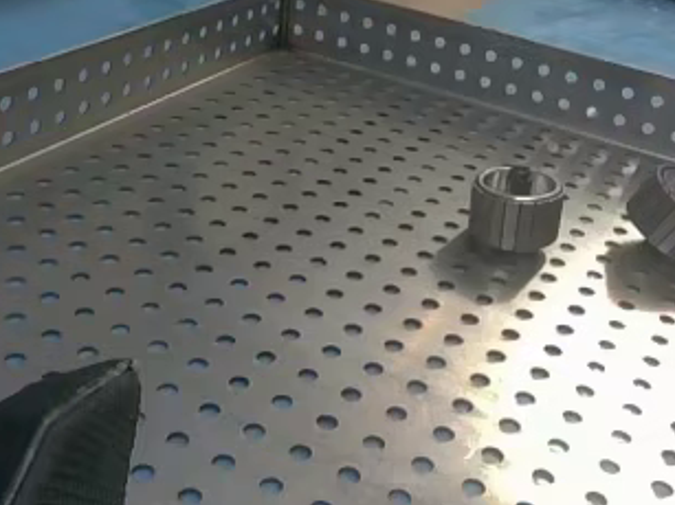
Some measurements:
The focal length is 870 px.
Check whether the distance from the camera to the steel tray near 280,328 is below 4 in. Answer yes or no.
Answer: no
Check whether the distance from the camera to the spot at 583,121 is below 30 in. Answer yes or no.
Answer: yes
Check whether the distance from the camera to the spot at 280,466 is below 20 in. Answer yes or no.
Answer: yes
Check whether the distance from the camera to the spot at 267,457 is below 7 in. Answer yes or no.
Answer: no
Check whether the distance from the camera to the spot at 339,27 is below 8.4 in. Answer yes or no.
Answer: no
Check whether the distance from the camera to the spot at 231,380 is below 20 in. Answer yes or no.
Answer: yes
